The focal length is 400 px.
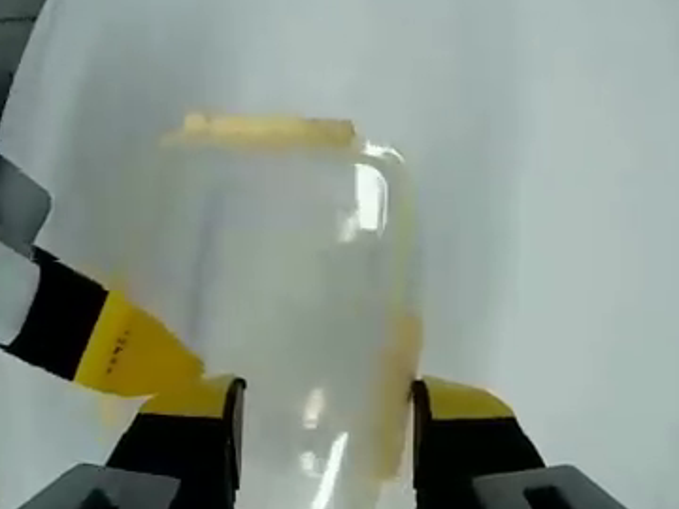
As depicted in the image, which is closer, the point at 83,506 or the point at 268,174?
the point at 83,506

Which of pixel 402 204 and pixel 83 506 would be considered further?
pixel 402 204

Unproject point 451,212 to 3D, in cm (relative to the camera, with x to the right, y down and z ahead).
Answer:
(5.6, -2.0, 19.1)

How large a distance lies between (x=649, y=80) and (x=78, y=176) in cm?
37.2

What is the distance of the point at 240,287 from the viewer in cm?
19.3

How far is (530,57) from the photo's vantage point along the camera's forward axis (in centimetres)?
18.9

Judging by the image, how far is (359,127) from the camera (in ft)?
0.639

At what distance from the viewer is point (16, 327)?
6.4 centimetres

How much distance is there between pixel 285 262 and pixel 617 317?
0.605 ft

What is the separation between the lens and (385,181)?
0.189 meters

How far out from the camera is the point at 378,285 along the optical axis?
190 mm

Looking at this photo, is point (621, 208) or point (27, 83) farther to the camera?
point (27, 83)

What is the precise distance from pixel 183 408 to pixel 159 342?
2.3cm

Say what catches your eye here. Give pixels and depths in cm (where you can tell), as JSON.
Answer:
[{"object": "white round table", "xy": [604, 125], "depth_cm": 18.5}, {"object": "clear plastic food container", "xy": [283, 295]}]

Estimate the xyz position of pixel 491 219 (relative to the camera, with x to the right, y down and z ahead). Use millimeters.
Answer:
(76, -16, 190)

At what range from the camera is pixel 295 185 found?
0.187 meters

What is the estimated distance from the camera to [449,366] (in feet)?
0.623

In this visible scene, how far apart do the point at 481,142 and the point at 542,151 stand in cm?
3.5
